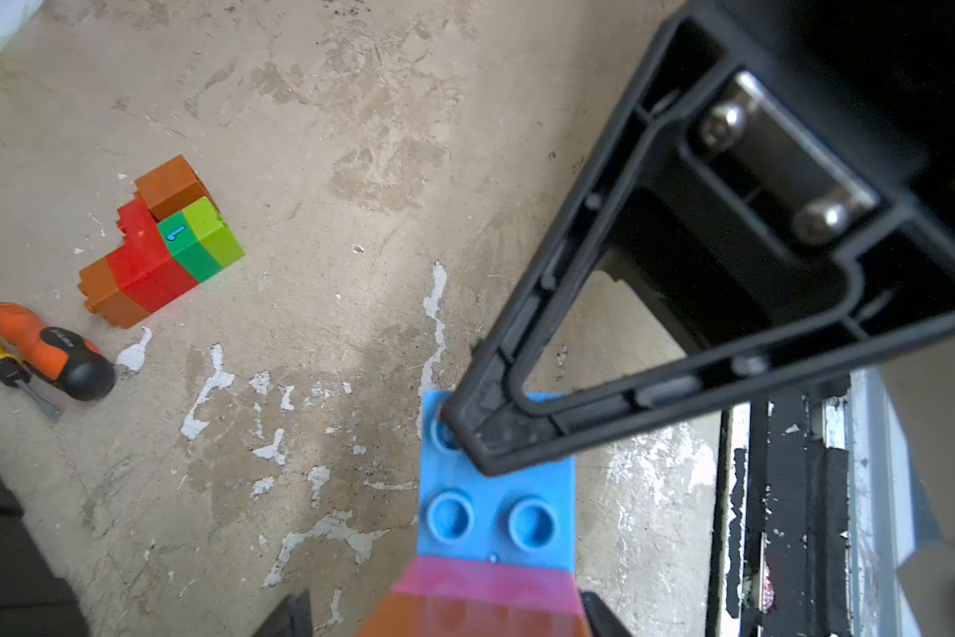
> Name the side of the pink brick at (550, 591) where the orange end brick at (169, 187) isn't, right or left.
Right
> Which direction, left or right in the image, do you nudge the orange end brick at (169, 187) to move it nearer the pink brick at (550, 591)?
Right
